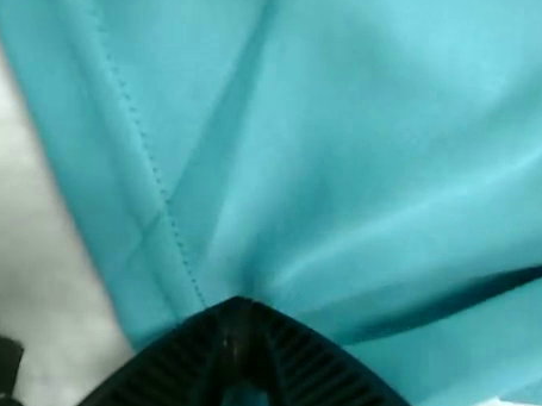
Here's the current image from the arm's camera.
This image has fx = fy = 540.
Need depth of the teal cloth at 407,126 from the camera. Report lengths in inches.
4.3 in.
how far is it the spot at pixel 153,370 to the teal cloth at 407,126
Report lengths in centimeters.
6.8 cm.
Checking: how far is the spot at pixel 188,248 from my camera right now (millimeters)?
112 mm.
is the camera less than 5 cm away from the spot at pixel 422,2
No.
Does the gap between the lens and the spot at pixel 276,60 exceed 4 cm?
Yes.
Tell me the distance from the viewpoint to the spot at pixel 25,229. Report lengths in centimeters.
10.8 cm.
